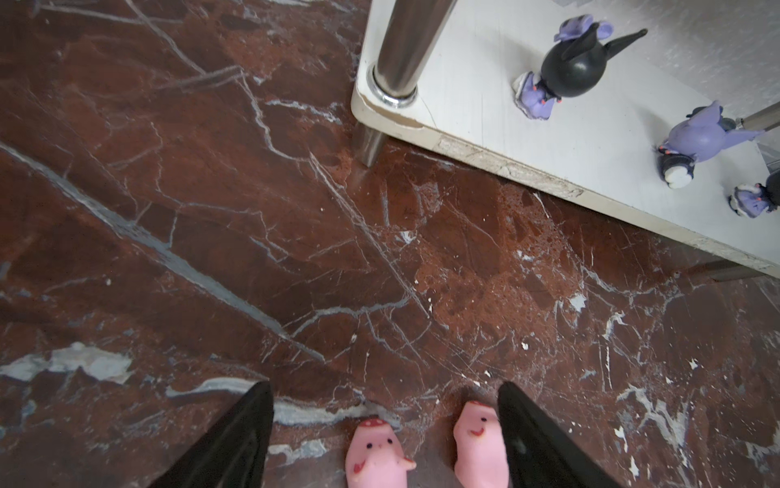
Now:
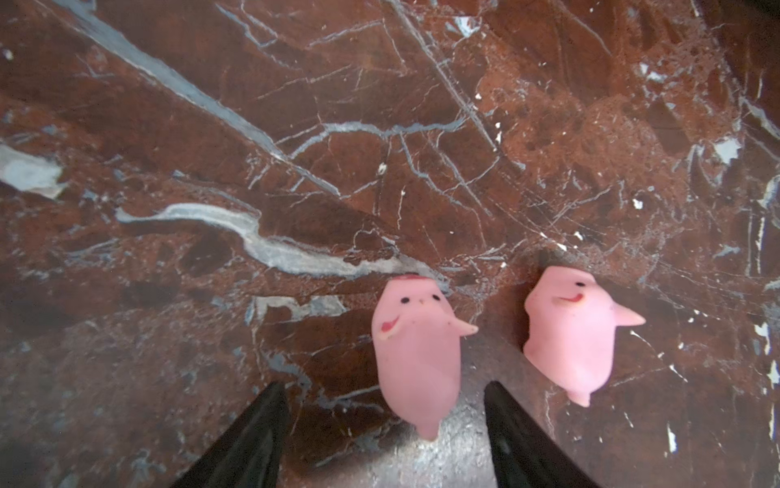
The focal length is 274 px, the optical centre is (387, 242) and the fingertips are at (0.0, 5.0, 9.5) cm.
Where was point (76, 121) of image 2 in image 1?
[147, 324]
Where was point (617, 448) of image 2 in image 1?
out of view
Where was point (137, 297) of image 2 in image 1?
[172, 457]
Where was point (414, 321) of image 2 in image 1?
[375, 463]
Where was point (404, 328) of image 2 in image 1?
[368, 470]
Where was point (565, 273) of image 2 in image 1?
[475, 409]
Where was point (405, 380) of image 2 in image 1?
out of view
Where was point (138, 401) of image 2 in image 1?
out of view
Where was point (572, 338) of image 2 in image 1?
[479, 463]
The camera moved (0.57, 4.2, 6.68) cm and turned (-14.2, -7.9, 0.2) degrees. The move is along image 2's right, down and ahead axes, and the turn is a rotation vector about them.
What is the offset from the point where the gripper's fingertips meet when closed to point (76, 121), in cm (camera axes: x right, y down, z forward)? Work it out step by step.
Match in image 1: (147, 324)
Lens distortion: small
Corrected for the turn = (147, 324) rotated by (14.2, 7.9, -0.2) degrees = (214, 250)
Parallax in x = 214 − 76 = 138 px
Pixels from centre = 214 − 387 = -173 px
Depth = (focal length × move right − pixels from centre × move ahead) / parallax = (274 × 0.57 − (-173) × 6.68) / 138 = (156.18 − (-1155.64)) / 138 = 1311.82 / 138 = 9.5 cm
Right of the camera ≈ -10.8 cm
Down from the camera ≈ -4.0 cm
Offset = (right, down, depth) − fingertips = (-10.8, -4.0, 9.5) − (0.0, 5.0, 9.5) = (-10.8, -9.0, 0.0) cm
Would the fingertips close on that exact spot? no
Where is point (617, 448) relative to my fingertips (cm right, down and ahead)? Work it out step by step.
Match in image 1: out of view, so can't triangulate
Depth by eye ≈ 13.1 cm
Right of the camera ≈ 11.0 cm
Down from the camera ≈ 9.3 cm
Offset = (right, down, depth) − fingertips = (11.0, 9.3, 13.1) − (0.0, 5.0, 9.5) = (11.0, 4.3, 3.6) cm
Would the fingertips close on that exact spot? no
